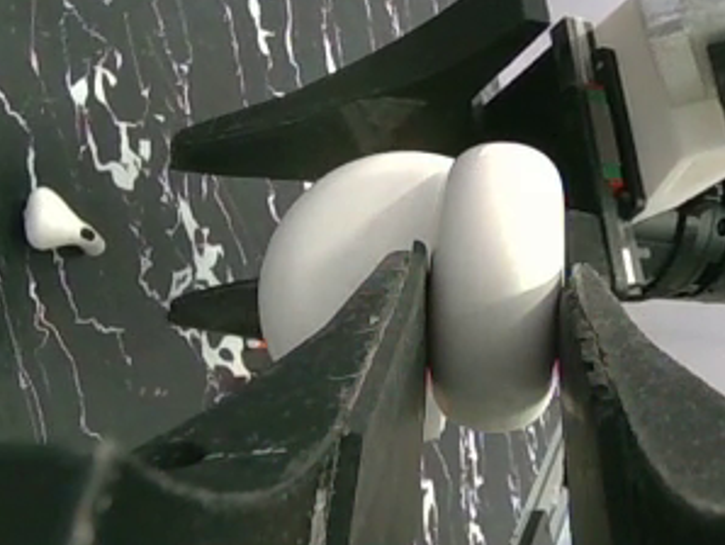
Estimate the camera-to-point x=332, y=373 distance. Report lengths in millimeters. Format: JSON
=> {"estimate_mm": 99}
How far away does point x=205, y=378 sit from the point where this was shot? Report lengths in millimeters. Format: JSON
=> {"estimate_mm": 350}
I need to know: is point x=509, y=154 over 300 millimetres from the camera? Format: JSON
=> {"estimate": false}
